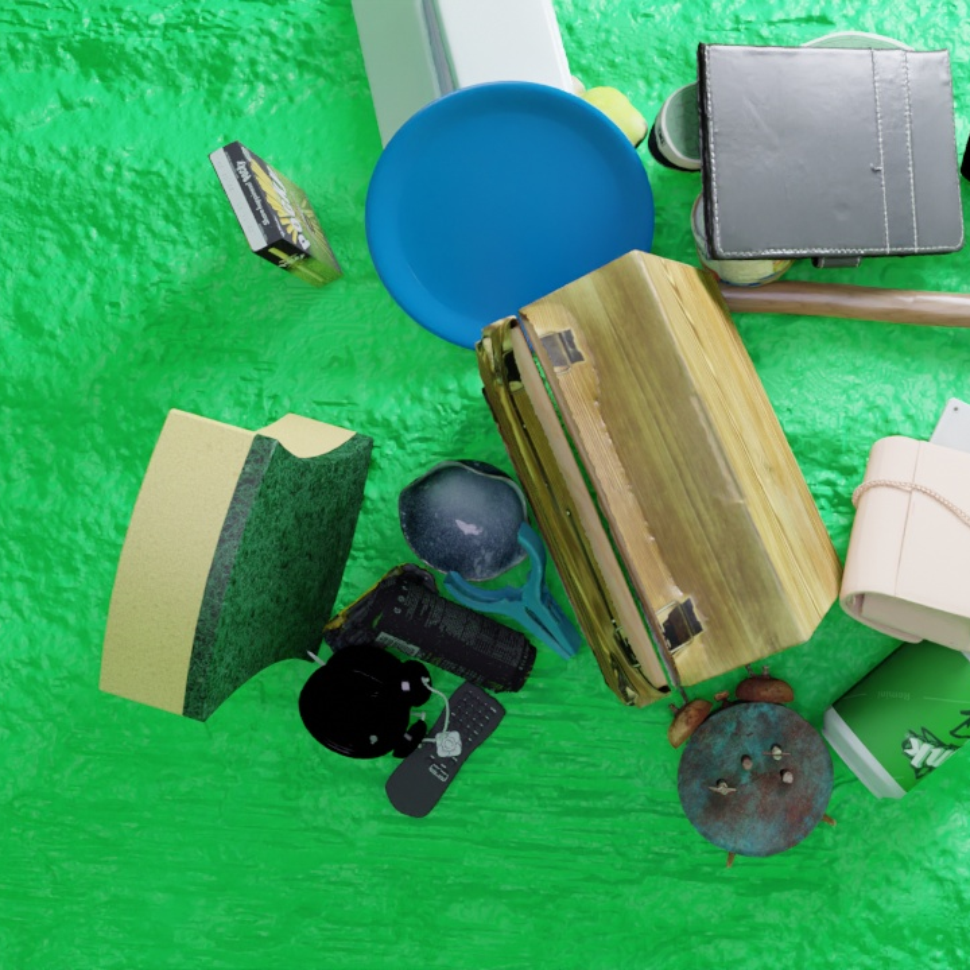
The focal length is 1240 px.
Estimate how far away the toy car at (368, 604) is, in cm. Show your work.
Opposite edges: (328, 645), (428, 570)
Physical size parallel to the image plane ~ 10.3 cm
Size in pixels = sqrt((428 - 328)**2 + (645 - 570)**2) = 125 px
Distance = focal length * physical size / size in pixels = 1240 * 10.3 / 125 = 102.2 cm
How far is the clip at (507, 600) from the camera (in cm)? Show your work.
Opposite edges: (444, 575), (580, 648)
Physical size parallel to the image plane ~ 12.2 cm
Size in pixels = sqrt((580 - 444)**2 + (648 - 575)**2) = 154 px
Distance = focal length * physical size / size in pixels = 1240 * 12.2 / 154 = 98.2 cm
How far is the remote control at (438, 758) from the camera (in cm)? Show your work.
Opposite edges: (487, 693), (395, 809)
Physical size parallel to the image plane ~ 12.3 cm
Size in pixels = sqrt((487 - 395)**2 + (809 - 693)**2) = 148 px
Distance = focal length * physical size / size in pixels = 1240 * 12.3 / 148 = 103.1 cm
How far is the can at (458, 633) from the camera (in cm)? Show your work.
Opposite edges: (368, 597), (530, 674)
Physical size parallel to the image plane ~ 14.4 cm
Size in pixels = sqrt((530 - 368)**2 + (674 - 597)**2) = 179 px
Distance = focal length * physical size / size in pixels = 1240 * 14.4 / 179 = 99.8 cm
